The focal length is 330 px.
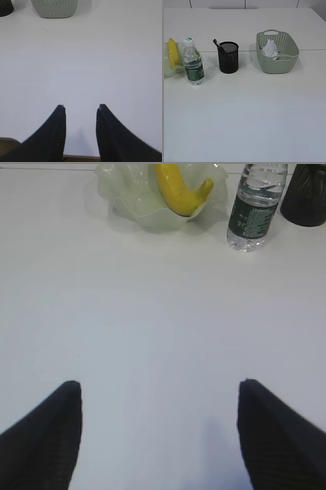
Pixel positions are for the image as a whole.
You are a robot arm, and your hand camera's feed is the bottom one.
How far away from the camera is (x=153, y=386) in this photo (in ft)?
1.220

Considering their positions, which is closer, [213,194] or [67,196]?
[213,194]

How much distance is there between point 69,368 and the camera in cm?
37.9

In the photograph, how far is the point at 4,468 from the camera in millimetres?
69

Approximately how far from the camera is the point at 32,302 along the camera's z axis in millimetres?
431

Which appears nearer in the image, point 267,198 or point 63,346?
point 63,346

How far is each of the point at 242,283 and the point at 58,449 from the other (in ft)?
1.367

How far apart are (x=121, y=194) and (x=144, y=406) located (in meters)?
0.387

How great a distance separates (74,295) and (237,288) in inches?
8.88

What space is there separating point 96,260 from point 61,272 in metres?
0.054

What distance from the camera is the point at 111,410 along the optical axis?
353 mm

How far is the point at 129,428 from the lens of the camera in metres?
0.342

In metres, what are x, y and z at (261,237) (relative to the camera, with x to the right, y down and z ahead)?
(0.147, -0.134, 0.500)

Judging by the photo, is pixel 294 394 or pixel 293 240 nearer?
pixel 294 394

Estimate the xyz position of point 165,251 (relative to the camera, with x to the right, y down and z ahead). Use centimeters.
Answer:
(0.4, -11.6, 50.8)

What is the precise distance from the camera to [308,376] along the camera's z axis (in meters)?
0.394

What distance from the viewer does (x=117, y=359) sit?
1.278ft
